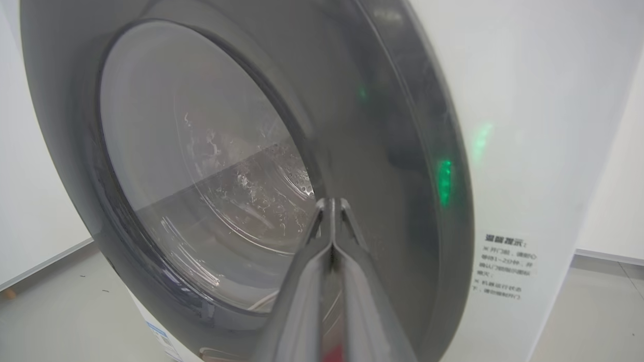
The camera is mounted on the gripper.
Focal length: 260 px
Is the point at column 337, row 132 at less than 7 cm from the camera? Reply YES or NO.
NO

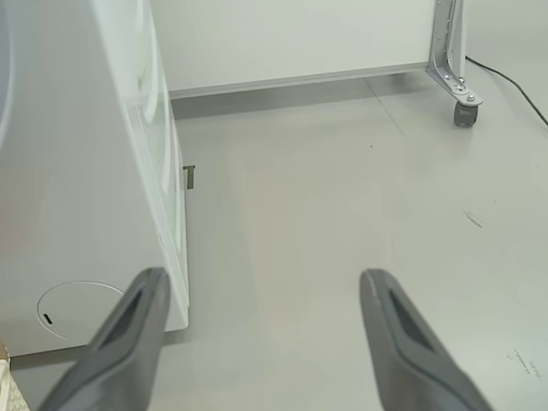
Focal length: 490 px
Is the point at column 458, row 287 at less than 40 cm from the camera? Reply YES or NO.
NO

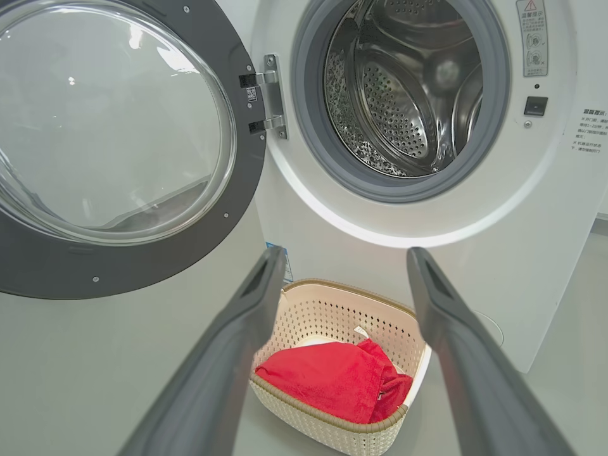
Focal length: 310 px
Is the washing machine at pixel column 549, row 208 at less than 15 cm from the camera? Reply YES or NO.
NO

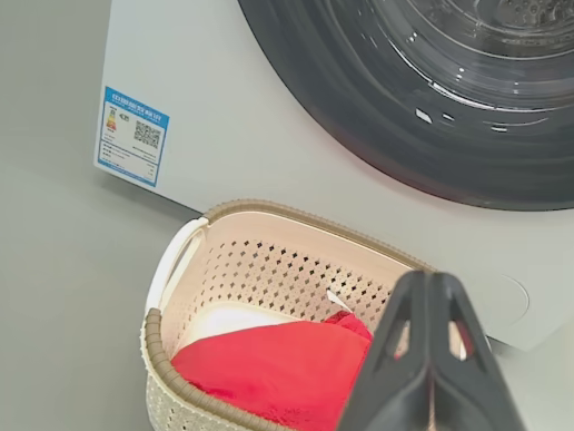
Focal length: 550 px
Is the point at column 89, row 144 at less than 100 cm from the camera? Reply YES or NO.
YES

